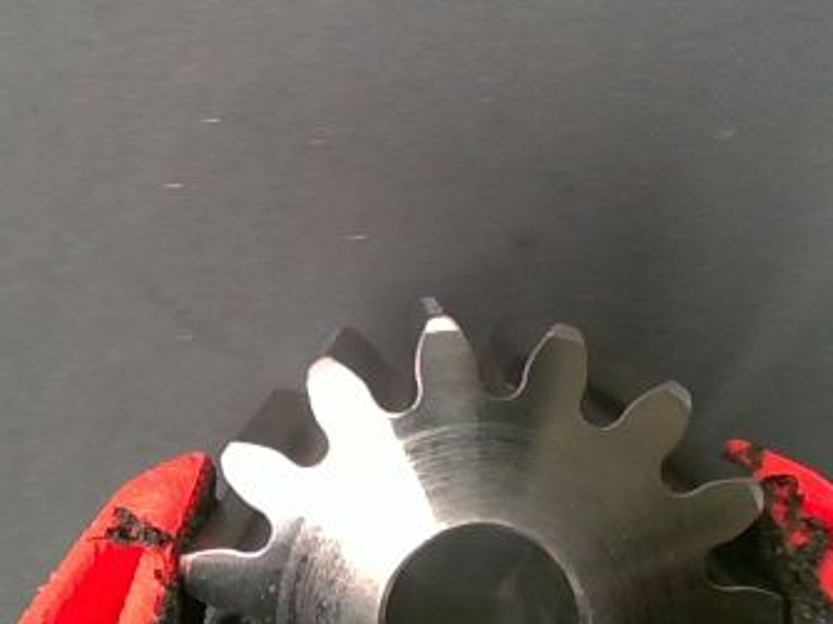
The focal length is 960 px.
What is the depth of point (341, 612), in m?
0.08
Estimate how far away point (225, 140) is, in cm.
13.5
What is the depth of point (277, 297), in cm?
13.6
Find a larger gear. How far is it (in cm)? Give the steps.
Position in the image: (488, 615)
Edges: (185, 573), (704, 573)
Size in the image = 704 − 185 = 519 px
Real size ≈ 4.2 cm
Depth = focal length × real size / size in the image = 960 × 4.2 / 519 = 7.8 cm
